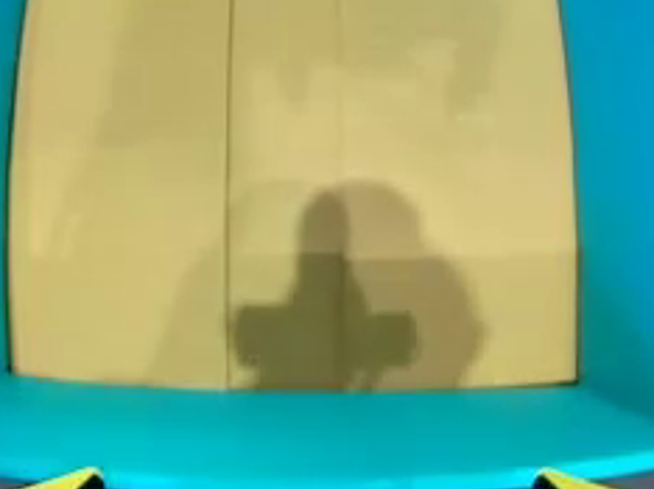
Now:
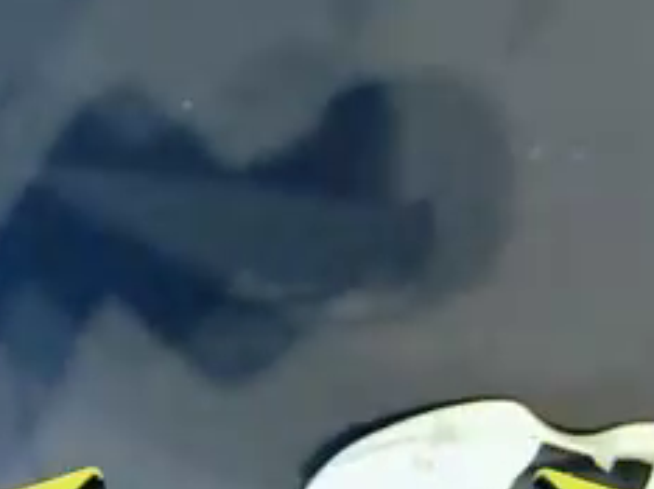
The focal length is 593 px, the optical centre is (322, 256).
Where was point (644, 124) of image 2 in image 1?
out of view
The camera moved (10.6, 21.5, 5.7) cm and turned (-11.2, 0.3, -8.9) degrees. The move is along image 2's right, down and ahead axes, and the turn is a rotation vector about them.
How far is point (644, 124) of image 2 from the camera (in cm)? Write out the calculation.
Match in image 1: out of view, so can't triangulate
Estimated depth: about 31.6 cm
